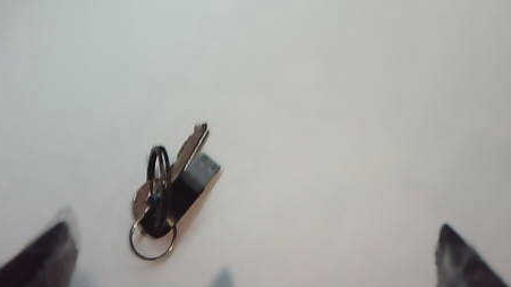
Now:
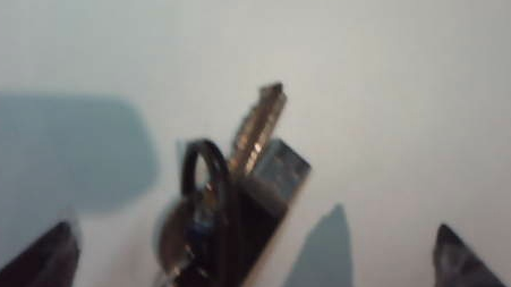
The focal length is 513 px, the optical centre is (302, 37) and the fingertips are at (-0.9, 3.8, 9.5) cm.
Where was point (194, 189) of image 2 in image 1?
[154, 177]
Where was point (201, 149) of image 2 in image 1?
[158, 154]
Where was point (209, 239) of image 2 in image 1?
[159, 202]
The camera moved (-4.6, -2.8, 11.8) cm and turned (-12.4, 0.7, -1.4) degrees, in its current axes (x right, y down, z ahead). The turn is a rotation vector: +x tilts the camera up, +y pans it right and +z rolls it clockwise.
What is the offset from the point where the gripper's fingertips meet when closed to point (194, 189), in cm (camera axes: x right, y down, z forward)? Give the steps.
Same point in image 1: (154, 177)
Lens distortion: small
Corrected for the turn = (154, 177) rotated by (12.4, -0.7, 1.4) degrees = (150, 59)
Shift in y = 59 − 189 = -130 px
Pixels from centre = 59 − 37 = 22 px
Depth = (focal length × move down − pixels from centre × move ahead) / shift = (513 × (-2.8) − 22 × 11.8) / (-130) = (-1436.4 − 259.6) / (-130) = -1696 / (-130) = 13.0 cm
Right of the camera = (x − centre x) × depth / focal length = (194 − 302) × 13.0 / 513 = -2.7 cm
Down from the camera = (y − centre y) × depth / focal length = (189 − 37) × 13.0 / 513 = 3.9 cm
From the fingertips = (right, down, depth) − fingertips = (-2.7, 3.9, 13.0) − (-0.9, 3.8, 9.5) = (-1.8, 0.1, 3.5) cm
Between the fingers? no
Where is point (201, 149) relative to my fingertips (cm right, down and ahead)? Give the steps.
Same point in image 1: (158, 154)
Lens distortion: small
Corrected for the turn = (158, 154) rotated by (12.4, -0.7, 1.4) degrees = (153, 38)
Shift in y = 38 − 149 = -111 px
Pixels from centre = 38 − 37 = 1 px
Depth = (focal length × move down − pixels from centre × move ahead) / shift = (513 × (-2.8) − 1 × 11.8) / (-111) = (-1436.4 − 11.8) / (-111) = -1448.2 / (-111) = 13.0 cm
Right of the camera = (x − centre x) × depth / focal length = (201 − 302) × 13.0 / 513 = -2.6 cm
Down from the camera = (y − centre y) × depth / focal length = (149 − 37) × 13.0 / 513 = 2.8 cm
From the fingertips = (right, down, depth) − fingertips = (-2.6, 2.8, 13.0) − (-0.9, 3.8, 9.5) = (-1.7, -1.0, 3.5) cm
Between the fingers? no
